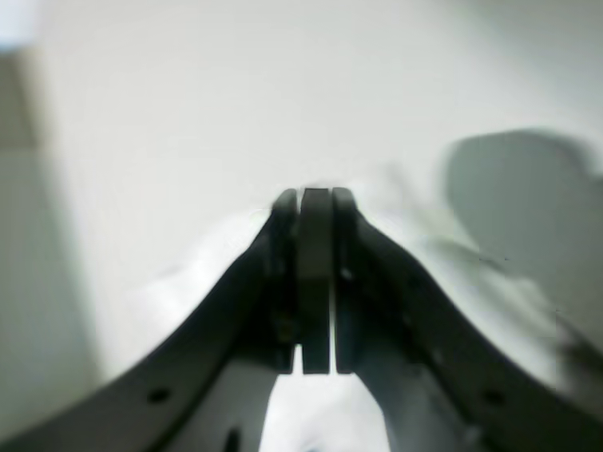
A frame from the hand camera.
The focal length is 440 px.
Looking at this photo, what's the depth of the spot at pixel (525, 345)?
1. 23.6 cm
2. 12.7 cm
2
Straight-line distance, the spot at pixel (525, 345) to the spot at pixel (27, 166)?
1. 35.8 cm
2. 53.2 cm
2
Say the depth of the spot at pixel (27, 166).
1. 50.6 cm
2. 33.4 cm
1
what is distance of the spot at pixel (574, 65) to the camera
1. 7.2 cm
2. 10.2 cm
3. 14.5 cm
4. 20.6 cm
2
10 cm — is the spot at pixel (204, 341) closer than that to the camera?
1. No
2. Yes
2
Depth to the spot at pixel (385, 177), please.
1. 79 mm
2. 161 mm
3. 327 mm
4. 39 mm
2
